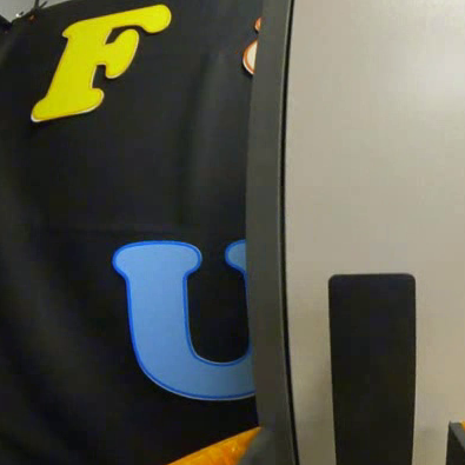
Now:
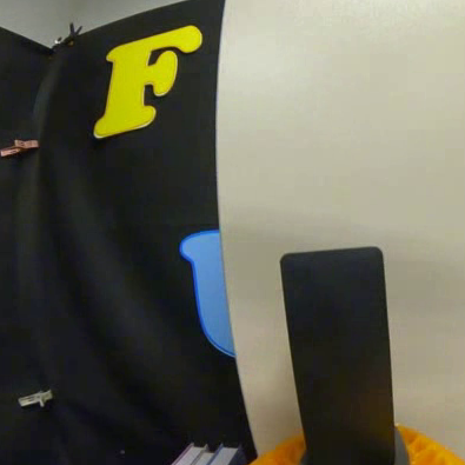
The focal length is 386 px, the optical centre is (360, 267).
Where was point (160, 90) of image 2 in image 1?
[113, 71]
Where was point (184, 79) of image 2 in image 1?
[142, 61]
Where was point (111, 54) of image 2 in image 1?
[68, 30]
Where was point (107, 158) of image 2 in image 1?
[40, 145]
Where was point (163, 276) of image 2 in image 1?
[89, 287]
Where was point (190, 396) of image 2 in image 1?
[118, 428]
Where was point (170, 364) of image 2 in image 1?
[95, 391]
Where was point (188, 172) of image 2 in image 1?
[129, 167]
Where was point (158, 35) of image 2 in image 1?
[123, 13]
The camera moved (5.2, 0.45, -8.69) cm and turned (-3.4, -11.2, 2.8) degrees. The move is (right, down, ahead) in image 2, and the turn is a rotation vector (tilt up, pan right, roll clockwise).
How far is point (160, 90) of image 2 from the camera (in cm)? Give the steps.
Match in image 1: (113, 71)
Lens distortion: too large to triangulate
Depth ≈ 67.1 cm
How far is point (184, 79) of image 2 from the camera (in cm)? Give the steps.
Match in image 1: (142, 61)
Lens distortion: too large to triangulate
Depth ≈ 66.9 cm
